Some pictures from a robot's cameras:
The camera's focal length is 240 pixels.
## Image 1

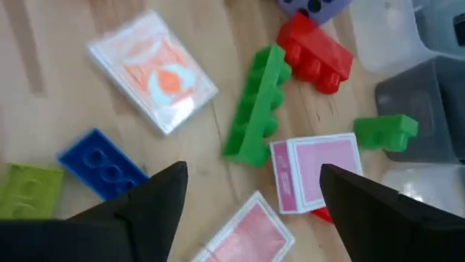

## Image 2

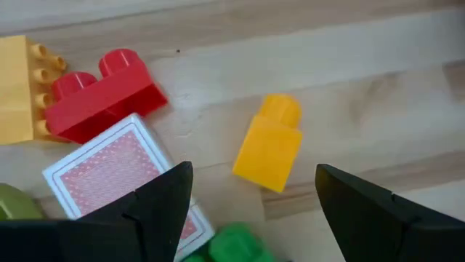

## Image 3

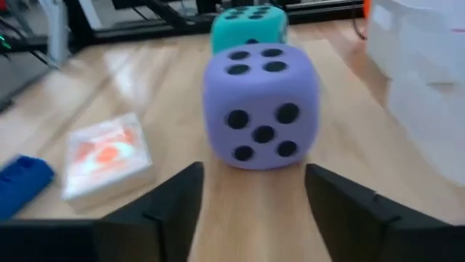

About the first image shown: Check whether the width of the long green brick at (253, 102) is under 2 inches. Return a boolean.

true

